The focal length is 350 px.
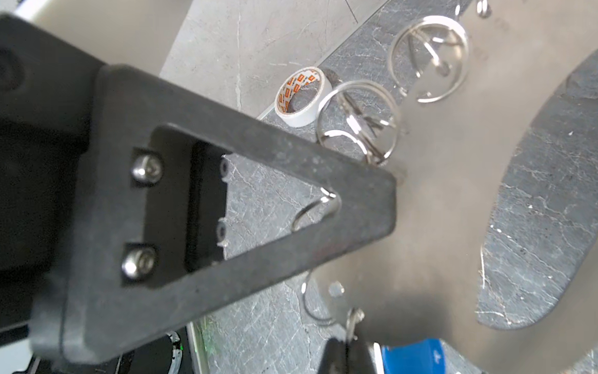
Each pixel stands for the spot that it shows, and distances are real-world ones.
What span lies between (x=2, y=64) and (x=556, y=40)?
0.132 metres

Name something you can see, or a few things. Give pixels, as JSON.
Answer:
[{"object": "blue key", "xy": [410, 364]}, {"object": "tape roll", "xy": [301, 97]}, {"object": "flat grey tag", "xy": [571, 117]}]

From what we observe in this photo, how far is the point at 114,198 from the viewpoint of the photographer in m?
0.090

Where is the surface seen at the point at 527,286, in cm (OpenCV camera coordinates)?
(19.1, 7.8, 26.9)

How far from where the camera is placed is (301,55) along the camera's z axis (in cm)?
62.9

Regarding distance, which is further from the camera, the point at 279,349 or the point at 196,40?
the point at 196,40

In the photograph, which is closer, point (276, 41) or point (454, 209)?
point (454, 209)

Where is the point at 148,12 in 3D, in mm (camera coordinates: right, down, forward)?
(-50, -56, 121)

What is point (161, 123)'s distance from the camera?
3.61 inches

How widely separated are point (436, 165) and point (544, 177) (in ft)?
0.902

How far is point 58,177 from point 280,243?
5.5 centimetres

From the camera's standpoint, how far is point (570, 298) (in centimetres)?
9.0

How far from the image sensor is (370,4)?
0.616 metres

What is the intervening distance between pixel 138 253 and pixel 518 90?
4.23 inches

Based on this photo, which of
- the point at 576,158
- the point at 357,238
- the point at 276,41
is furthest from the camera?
the point at 276,41

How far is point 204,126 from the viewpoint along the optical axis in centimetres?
9.2

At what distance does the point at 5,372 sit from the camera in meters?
0.341

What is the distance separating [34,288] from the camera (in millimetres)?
93
